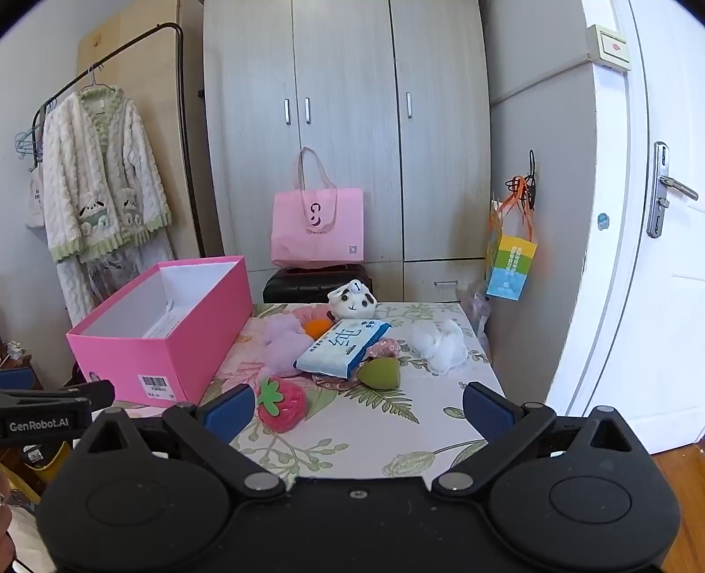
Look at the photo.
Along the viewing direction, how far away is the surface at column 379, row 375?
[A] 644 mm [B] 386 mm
B

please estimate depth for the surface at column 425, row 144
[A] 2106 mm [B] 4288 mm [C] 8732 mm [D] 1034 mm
D

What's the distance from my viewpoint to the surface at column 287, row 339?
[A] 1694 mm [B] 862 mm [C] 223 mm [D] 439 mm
D

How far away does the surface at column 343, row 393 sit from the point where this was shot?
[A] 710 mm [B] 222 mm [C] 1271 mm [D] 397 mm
D

